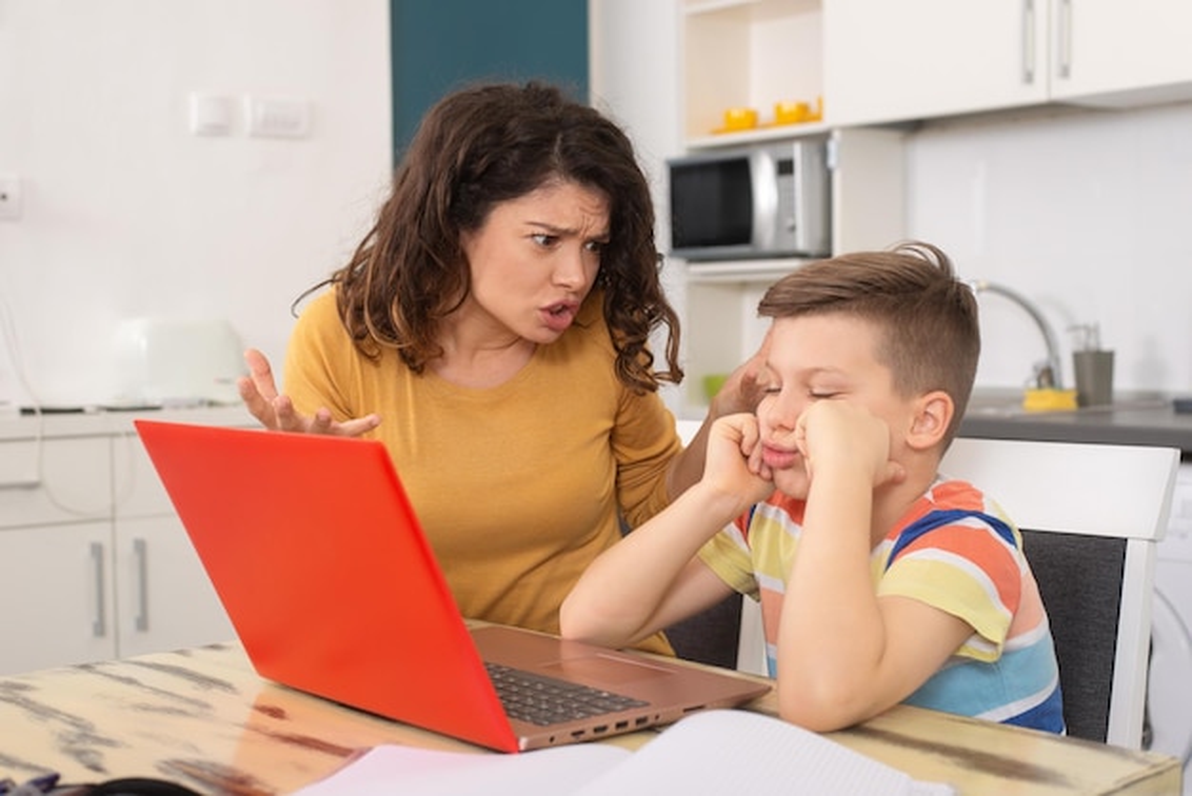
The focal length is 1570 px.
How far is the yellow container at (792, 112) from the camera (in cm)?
388.3
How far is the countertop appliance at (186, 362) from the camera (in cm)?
355.9
